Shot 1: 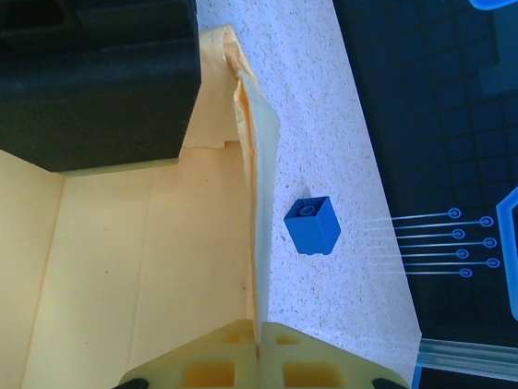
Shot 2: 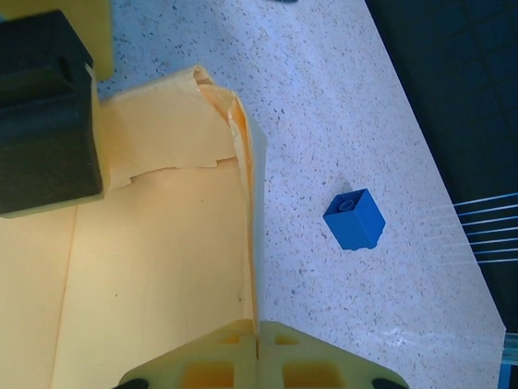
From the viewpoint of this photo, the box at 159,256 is fourteen centimetres away.
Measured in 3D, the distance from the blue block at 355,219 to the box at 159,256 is nineteen centimetres.
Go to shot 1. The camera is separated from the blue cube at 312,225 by thirty centimetres.
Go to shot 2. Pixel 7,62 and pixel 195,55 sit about nineteen centimetres from each other.
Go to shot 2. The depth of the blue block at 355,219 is twenty-nine centimetres.
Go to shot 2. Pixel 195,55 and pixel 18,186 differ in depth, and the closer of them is pixel 18,186.
